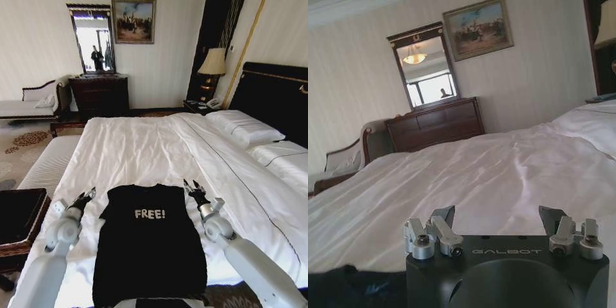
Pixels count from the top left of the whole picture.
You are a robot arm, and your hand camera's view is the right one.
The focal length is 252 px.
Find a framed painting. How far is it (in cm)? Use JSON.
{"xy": [477, 30], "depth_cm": 316.0}
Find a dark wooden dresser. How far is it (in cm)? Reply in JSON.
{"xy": [434, 123], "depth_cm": 298.5}
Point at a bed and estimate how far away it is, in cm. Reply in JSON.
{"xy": [540, 174], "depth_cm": 62.9}
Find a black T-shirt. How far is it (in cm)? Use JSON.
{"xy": [342, 287], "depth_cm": 35.8}
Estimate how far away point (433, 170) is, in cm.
95.7
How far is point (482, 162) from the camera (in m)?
0.91
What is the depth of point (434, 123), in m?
2.98
